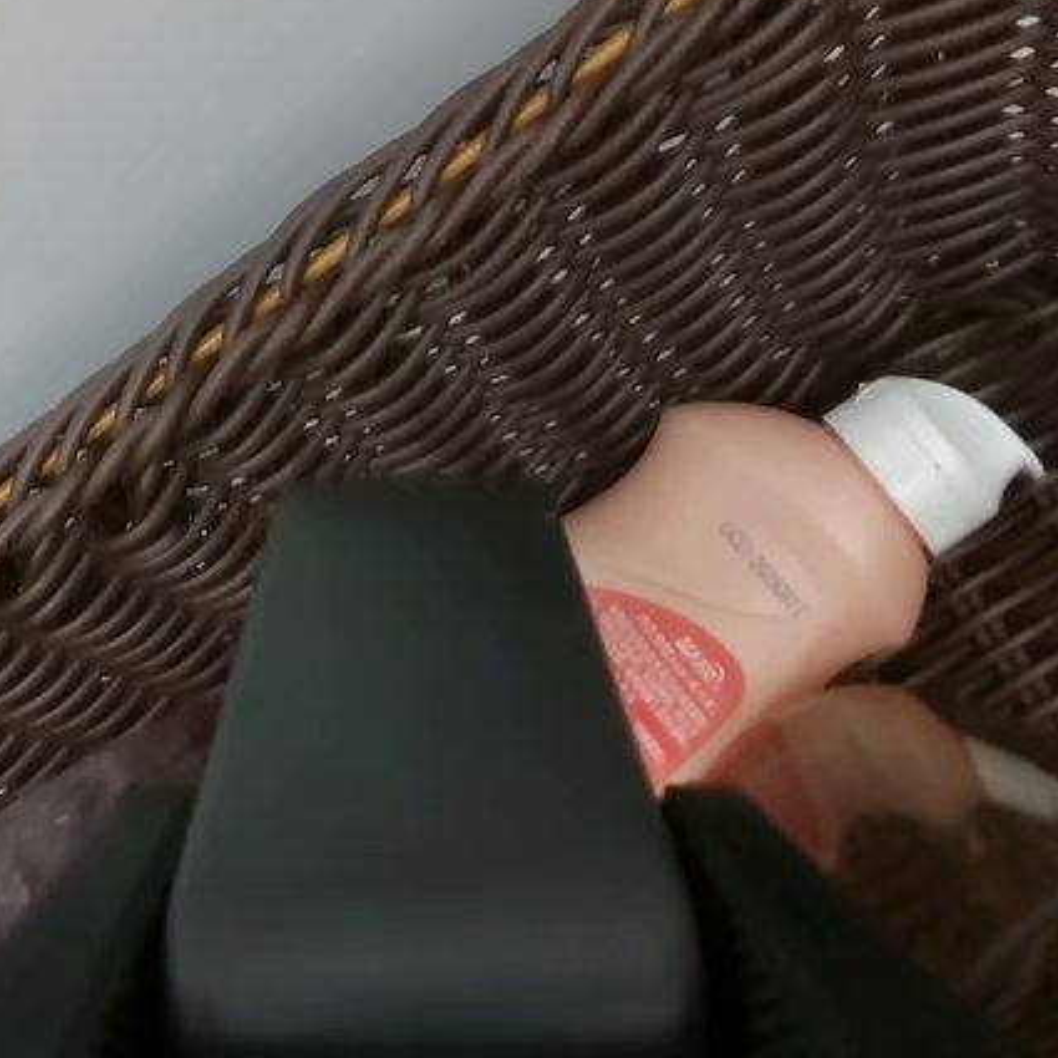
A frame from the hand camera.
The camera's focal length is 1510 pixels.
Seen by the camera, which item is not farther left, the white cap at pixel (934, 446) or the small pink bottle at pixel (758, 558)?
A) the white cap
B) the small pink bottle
A

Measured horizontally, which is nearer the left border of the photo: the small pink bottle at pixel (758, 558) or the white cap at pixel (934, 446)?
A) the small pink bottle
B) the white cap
A

